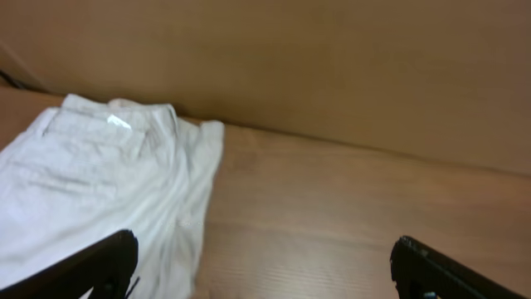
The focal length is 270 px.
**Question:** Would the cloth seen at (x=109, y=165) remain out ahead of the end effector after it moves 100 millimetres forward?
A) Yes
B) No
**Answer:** A) Yes

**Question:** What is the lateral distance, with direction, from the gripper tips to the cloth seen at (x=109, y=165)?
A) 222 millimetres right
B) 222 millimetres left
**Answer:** B) 222 millimetres left

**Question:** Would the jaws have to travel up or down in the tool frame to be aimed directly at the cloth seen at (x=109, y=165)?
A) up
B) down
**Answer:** B) down

